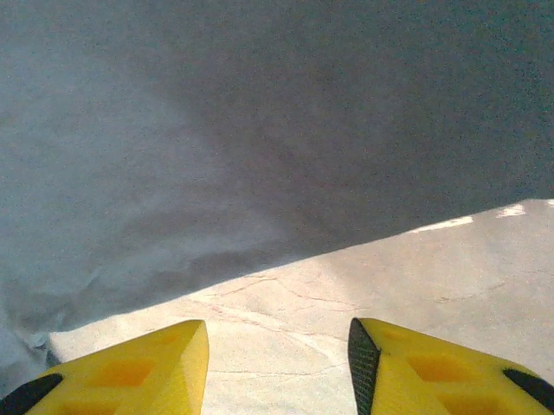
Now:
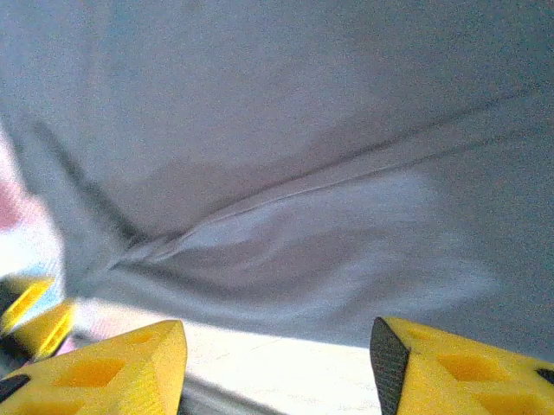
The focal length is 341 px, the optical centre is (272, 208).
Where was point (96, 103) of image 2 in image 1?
out of view
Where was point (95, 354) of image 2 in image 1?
on the gripper
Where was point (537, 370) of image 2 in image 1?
on the gripper
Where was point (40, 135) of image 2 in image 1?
out of view
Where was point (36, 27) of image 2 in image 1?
out of view
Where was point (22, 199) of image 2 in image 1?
out of view
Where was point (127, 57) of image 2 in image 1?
out of view
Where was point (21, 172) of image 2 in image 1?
out of view
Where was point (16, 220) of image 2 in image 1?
out of view
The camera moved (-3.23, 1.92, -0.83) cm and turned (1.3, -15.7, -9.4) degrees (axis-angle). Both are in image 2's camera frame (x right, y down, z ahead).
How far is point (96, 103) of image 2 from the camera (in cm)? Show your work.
Match in image 1: out of view, so can't triangulate
Depth ≈ 31.5 cm
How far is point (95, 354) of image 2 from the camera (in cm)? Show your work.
Match in image 1: it moves with the camera, so can't triangulate
Depth ≈ 7.1 cm
